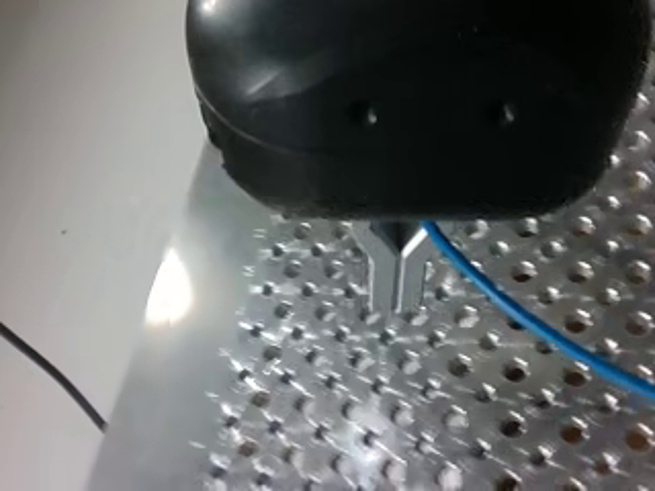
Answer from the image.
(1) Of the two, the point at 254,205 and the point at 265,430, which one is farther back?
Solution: point at 254,205
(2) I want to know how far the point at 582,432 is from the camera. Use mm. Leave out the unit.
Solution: 209
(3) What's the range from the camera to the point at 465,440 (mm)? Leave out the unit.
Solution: 221
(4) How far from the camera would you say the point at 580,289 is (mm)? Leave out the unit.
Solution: 233
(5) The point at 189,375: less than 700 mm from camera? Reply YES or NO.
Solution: YES
